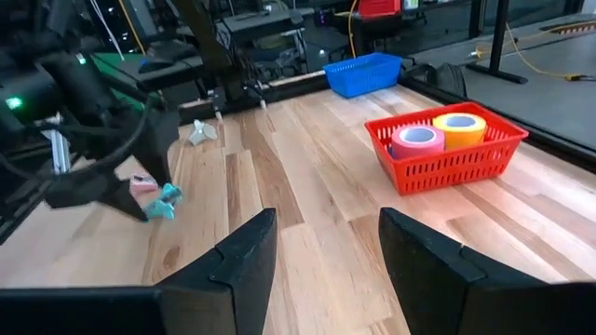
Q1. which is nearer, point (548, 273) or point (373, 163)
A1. point (548, 273)

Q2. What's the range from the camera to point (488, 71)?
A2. around 313.9 centimeters

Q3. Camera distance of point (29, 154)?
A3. around 66.2 centimeters

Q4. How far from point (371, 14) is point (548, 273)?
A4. around 252.0 centimeters

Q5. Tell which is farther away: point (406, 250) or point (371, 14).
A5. point (371, 14)

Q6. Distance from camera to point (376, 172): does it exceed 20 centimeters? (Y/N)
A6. Y

